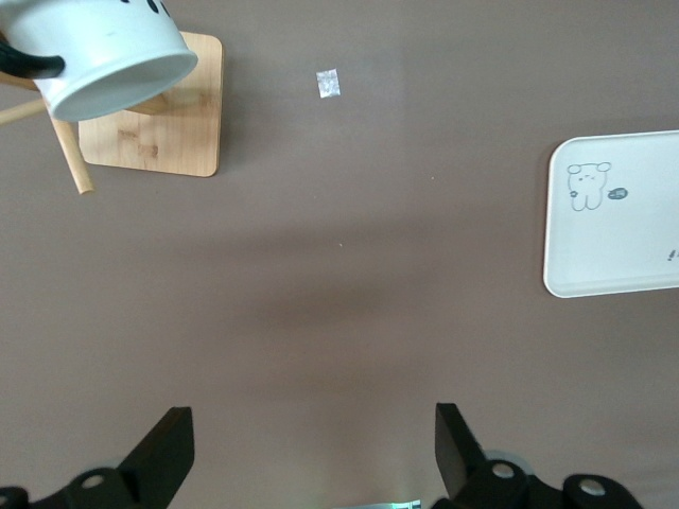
How deep is the cup relative to the fingertips, in the gripper's pointing direction (millimeters)? Just the number. -> 67
Relative to the TCP, is the cup off to the right? Yes or no? -> No
Up or down, going by the wrist camera, to point the end effector at the cup? -> up
